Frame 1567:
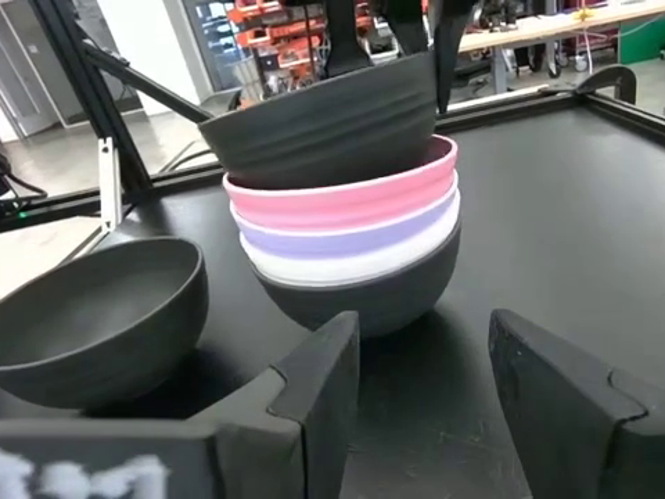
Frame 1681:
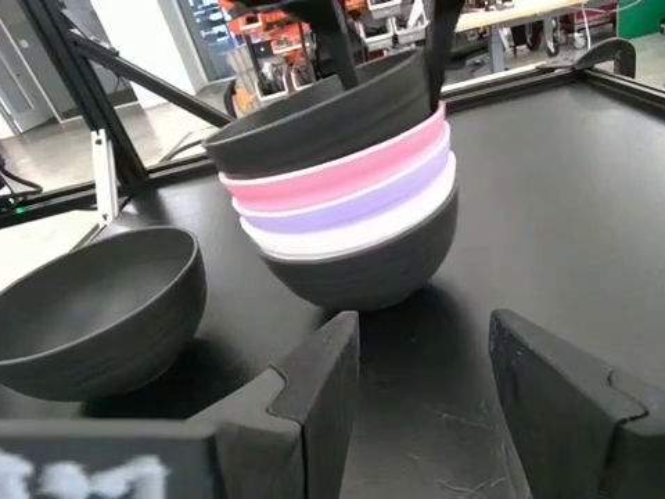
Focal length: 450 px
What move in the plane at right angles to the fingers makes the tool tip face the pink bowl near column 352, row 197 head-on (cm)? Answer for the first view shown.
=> 2.6 cm left and 0.2 cm up, then it's aligned.
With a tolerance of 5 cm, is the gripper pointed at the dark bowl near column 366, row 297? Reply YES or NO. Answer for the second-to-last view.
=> NO.
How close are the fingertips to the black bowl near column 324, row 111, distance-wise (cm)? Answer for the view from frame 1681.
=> About 14.5 cm straight-line.
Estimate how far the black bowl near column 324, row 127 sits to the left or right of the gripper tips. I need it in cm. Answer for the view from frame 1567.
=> That's 4.0 cm left.
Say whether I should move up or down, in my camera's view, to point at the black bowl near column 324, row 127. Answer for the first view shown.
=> Up.
